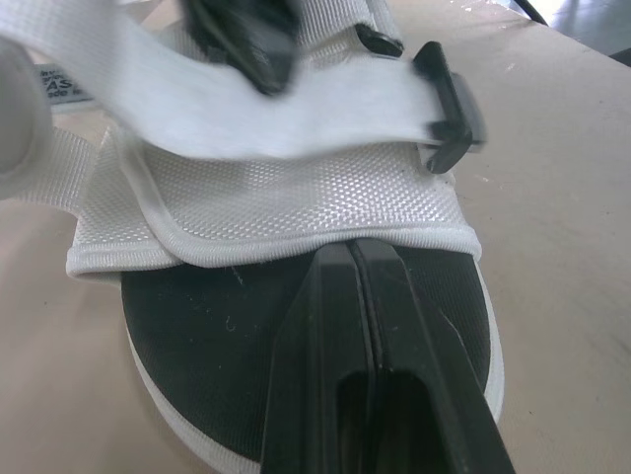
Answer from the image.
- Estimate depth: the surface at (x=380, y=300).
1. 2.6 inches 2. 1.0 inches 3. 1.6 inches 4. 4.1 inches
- 1
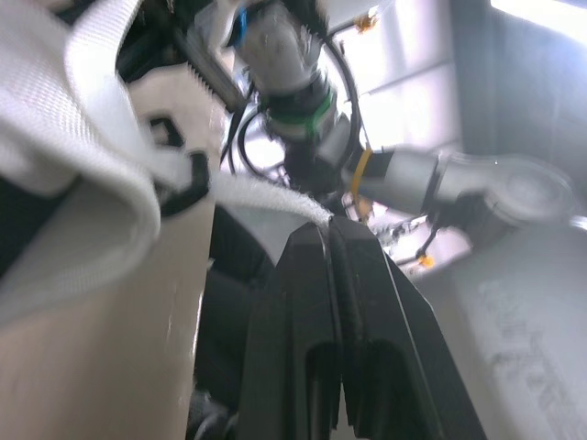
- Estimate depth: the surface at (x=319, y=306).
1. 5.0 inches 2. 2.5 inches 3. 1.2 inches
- 2
